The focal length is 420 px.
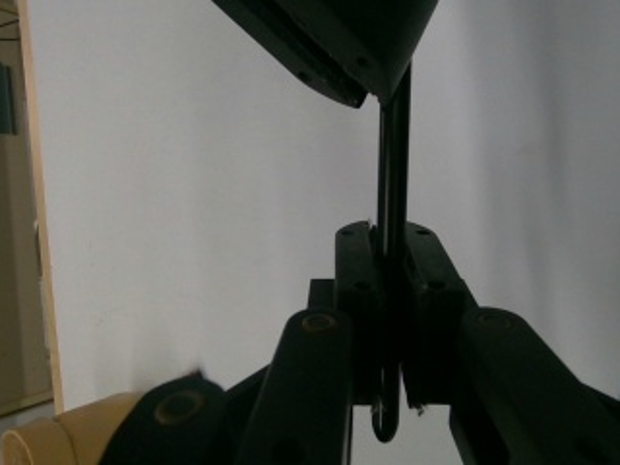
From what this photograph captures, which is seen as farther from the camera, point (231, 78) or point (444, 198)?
point (231, 78)

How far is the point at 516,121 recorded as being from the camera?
13.3cm

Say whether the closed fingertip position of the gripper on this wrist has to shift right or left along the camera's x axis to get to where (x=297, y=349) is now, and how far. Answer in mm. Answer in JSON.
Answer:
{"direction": "left", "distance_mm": 19}

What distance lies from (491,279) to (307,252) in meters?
0.085

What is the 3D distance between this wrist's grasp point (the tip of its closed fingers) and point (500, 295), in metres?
0.057

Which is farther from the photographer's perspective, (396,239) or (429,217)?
(429,217)

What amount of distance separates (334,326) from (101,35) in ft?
1.116

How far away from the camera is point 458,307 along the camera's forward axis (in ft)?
0.237

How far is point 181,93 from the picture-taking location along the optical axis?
0.846ft

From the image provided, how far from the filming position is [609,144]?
0.116 metres

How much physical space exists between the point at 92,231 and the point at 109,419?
0.511 feet

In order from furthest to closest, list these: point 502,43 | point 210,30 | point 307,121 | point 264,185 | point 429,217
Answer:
1. point 210,30
2. point 264,185
3. point 307,121
4. point 429,217
5. point 502,43

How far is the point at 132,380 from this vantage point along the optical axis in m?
0.324

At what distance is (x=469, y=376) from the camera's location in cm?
6.7

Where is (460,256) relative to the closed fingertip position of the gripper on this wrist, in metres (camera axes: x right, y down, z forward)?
(0.037, 0.001, 0.036)

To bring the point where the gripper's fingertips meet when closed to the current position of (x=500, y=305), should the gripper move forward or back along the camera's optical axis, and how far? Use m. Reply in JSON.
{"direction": "forward", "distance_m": 0.027}

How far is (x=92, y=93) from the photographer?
1.114ft

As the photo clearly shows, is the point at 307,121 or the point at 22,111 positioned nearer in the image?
the point at 307,121

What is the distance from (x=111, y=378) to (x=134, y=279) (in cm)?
9.6

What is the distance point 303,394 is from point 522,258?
10.7 cm

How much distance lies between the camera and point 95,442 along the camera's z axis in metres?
0.248

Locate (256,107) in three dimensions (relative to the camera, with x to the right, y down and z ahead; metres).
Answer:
(-0.027, -0.063, 0.215)

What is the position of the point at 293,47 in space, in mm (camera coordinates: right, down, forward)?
(-3, -33, 75)

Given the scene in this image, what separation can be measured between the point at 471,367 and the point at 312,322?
2.6cm

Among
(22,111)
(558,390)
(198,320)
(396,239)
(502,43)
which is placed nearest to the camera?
(558,390)

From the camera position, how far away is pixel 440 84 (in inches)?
5.88

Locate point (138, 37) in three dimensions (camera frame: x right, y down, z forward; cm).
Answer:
(-11.4, -13.0, 28.8)
